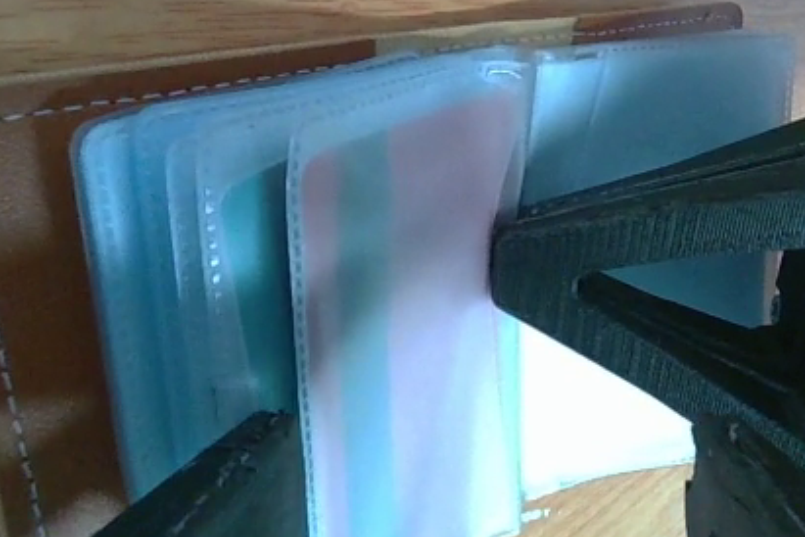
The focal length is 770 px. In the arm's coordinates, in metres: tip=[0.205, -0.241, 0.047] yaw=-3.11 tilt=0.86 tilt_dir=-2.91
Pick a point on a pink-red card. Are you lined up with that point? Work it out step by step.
Pink-red card: pixel (400, 308)
Spot straight below the gripper: (375, 386)
Gap right in the image ≈ 0.006 m
Gap up in the image ≈ 0.010 m
Image right, in the arm's axes = (cos(yaw), sin(yaw)) = (cos(-3.11), sin(-3.11)) = (-1.000, -0.032)
Image up, in the arm's axes = (-sin(yaw), cos(yaw)) = (0.032, -1.000)
Move = gap right * image right + gap up * image up = 0.006 * (-1.000, -0.032) + 0.010 * (0.032, -1.000) = (-0.006, -0.010) m
New position = tip + move = (0.205, -0.241) + (-0.006, -0.010) = (0.199, -0.251) m
Distance to move = sqrt((-0.006)^2 + (-0.010)^2) = 0.012 m
Lined up (within 0.02 m)? 0.012 < 0.02, so yes
